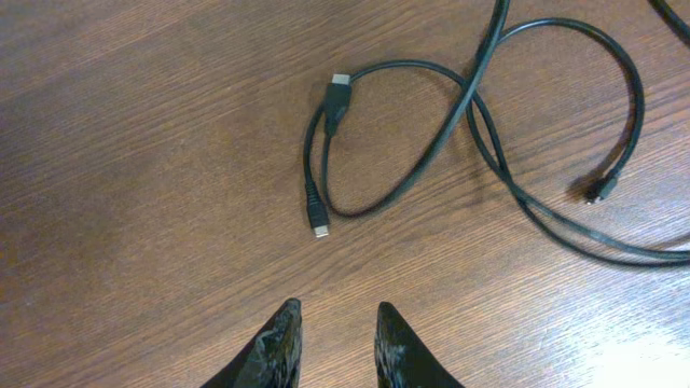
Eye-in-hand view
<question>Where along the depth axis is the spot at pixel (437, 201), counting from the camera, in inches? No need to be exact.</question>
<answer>The camera is 11 in from the spot at pixel (437, 201).</answer>
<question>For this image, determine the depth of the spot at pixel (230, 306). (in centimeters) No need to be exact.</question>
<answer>The depth is 29 cm.</answer>
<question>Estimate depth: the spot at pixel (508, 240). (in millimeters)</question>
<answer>Estimated at 278 mm.</answer>
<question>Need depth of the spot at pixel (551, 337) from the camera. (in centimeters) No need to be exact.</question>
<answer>The depth is 27 cm.</answer>
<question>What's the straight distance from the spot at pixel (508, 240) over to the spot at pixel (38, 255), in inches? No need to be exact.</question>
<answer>I get 16 in.</answer>
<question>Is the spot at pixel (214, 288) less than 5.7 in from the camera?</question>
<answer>no</answer>
